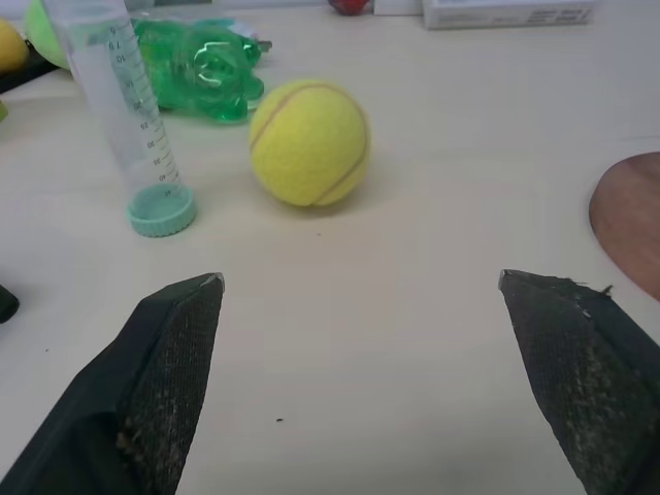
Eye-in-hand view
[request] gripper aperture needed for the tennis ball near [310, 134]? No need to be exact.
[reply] Around 6 centimeters across.
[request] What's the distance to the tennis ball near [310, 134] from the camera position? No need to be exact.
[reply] Approximately 19 centimeters.
